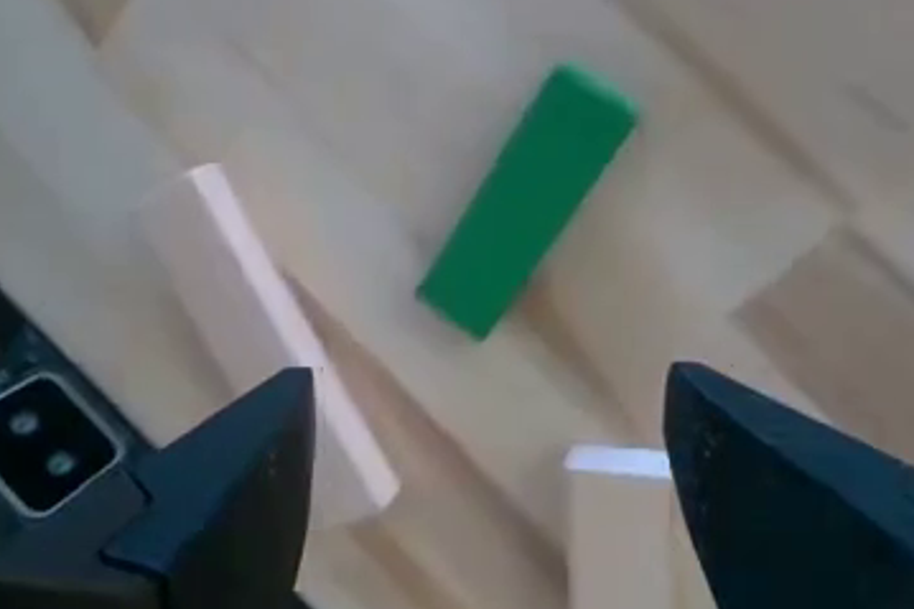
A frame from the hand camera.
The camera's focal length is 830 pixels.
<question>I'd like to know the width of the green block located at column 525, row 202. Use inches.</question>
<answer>roughly 1.0 inches</answer>
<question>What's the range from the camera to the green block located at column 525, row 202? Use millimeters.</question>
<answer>It's about 216 millimeters away.</answer>
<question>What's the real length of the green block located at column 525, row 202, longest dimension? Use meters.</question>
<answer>Probably 0.076 meters.</answer>
